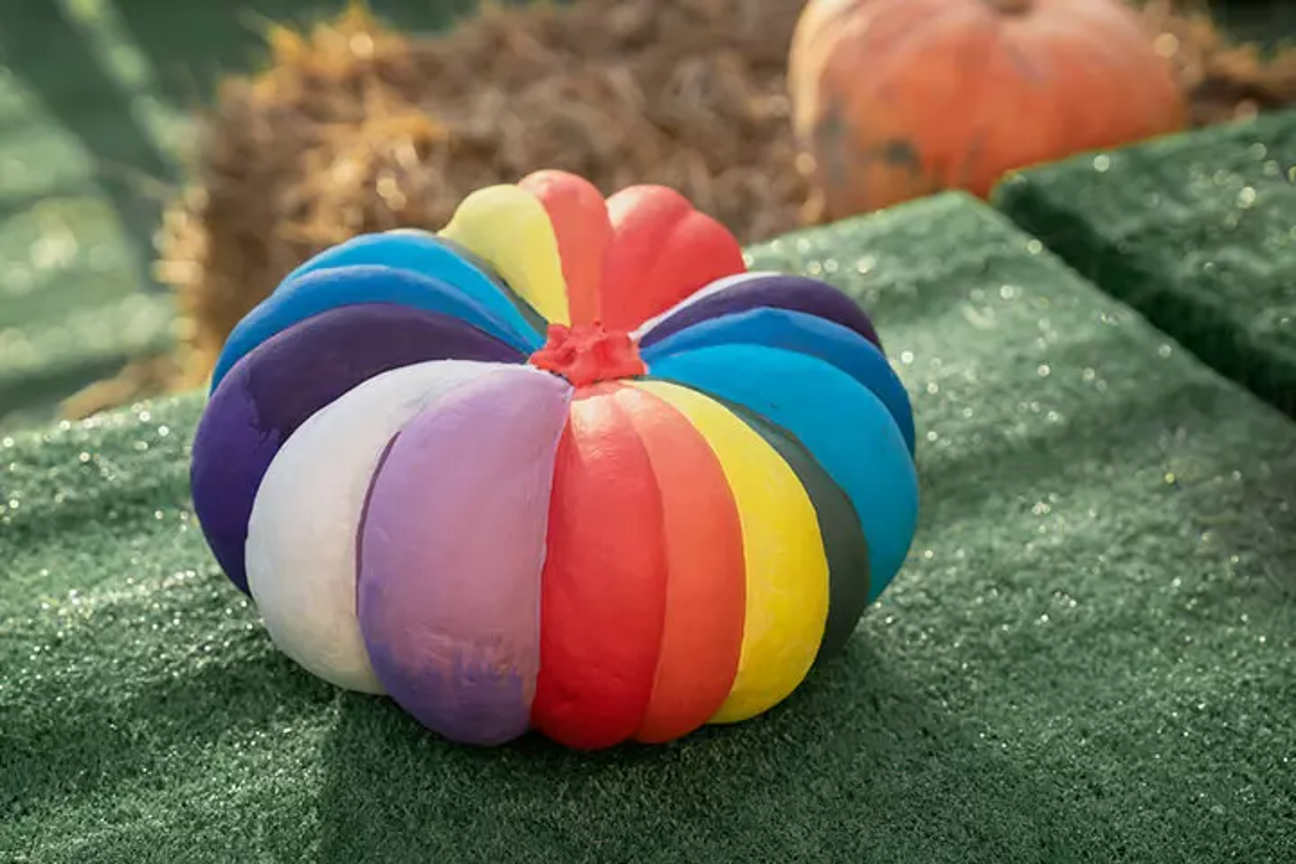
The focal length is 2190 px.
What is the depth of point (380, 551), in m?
0.87
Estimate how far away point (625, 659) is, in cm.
87.3
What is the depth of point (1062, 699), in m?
1.00
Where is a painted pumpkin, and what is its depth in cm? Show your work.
Position in the image: (558, 468)
Edge pixels: (197, 452), (915, 485)
Size in the image = √((915 − 197)² + (485 − 452)²) = 719 px
Physical size ≈ 29.5 cm
Distance from the camera = focal length × physical size / size in the image = 2190 × 29.5 / 719 = 89.9 cm
